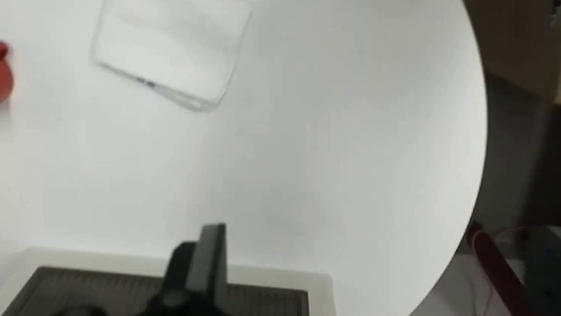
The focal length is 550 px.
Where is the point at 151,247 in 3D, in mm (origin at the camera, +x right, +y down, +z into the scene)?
(-190, 132, 793)

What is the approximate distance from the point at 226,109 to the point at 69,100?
208mm

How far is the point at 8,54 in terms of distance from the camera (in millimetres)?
704

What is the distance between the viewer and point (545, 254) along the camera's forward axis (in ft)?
0.482

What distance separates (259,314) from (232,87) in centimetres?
29.4

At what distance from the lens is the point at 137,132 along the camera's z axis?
2.409ft

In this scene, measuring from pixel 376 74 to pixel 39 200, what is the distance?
19.62 inches

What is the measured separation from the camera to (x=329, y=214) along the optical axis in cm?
76.6

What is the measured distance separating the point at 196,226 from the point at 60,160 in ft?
0.682

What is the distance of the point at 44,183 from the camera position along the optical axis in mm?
765

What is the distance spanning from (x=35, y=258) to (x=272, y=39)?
454 millimetres

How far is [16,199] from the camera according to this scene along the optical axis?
0.775 m

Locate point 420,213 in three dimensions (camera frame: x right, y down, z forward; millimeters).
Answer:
(195, 78, 763)

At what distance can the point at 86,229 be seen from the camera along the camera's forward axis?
786 mm

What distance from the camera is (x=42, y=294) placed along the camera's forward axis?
2.311ft

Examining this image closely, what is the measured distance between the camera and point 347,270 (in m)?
0.797

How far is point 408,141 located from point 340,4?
7.79 inches

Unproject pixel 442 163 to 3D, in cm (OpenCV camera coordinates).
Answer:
(21.7, 0.8, 73.6)
